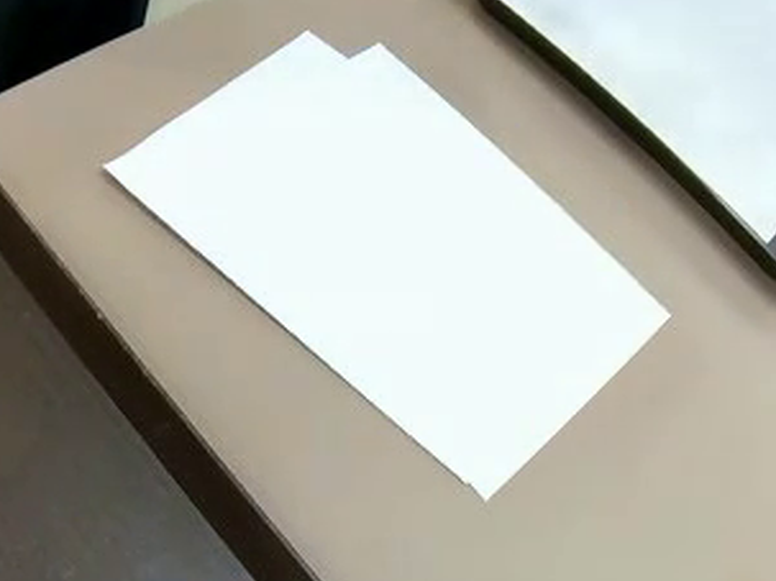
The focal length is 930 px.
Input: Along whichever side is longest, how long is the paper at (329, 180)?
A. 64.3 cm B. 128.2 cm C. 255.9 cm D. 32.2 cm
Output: D.
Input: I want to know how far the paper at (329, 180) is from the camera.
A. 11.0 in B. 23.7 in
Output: B.
